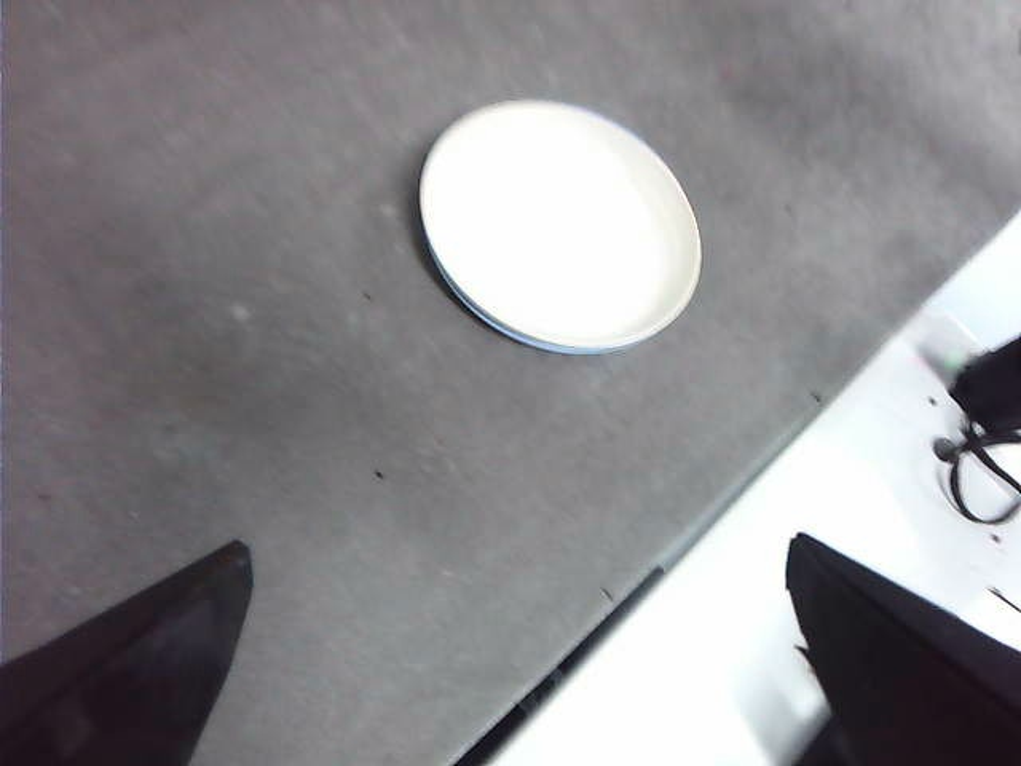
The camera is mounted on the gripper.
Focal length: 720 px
To fit around the stacked plates, the fingers should spread 20.1 centimeters.
The distance between the lens and the stacked plates is 52.8 centimeters.
